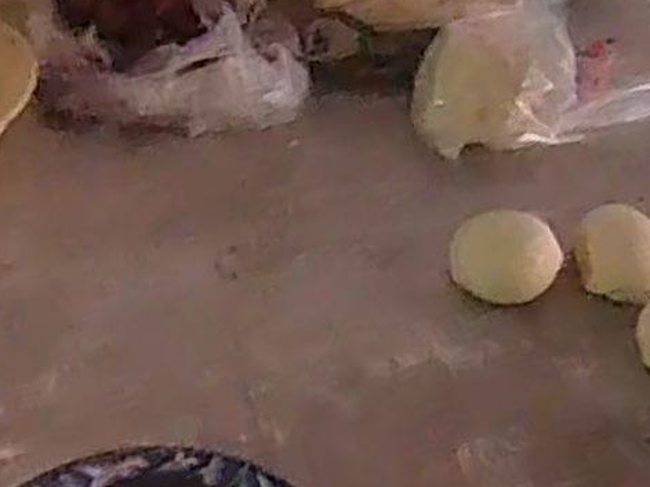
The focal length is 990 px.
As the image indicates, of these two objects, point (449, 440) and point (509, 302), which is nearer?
point (449, 440)

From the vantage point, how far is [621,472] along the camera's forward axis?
0.499m

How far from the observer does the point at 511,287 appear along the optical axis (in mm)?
559

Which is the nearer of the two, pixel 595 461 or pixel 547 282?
pixel 595 461

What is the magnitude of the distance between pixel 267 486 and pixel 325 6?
43.8cm

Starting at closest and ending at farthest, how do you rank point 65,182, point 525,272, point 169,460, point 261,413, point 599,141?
point 169,460 → point 261,413 → point 525,272 → point 65,182 → point 599,141

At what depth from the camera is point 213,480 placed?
0.413 meters

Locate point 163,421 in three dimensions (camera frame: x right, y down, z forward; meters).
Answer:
(-0.080, 0.088, 0.489)

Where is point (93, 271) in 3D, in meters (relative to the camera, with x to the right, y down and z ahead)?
(-0.132, 0.016, 0.560)

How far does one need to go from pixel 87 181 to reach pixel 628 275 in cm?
33.4

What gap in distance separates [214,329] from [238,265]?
0.173 feet

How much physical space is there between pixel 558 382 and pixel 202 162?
0.267m

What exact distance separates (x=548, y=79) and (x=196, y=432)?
0.364 meters

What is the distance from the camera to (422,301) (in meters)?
0.574

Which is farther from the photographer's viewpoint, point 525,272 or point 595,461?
point 525,272

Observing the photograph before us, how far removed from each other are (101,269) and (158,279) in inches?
1.29

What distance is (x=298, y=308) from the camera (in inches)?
22.05

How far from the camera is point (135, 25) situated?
0.752 m

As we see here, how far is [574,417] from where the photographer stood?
1.729 feet

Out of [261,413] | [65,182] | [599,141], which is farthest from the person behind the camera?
[599,141]

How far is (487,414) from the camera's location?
1.705ft

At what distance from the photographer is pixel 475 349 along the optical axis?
55.0 centimetres

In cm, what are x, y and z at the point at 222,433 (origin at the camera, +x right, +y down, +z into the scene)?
(-5.1, 9.4, 49.2)
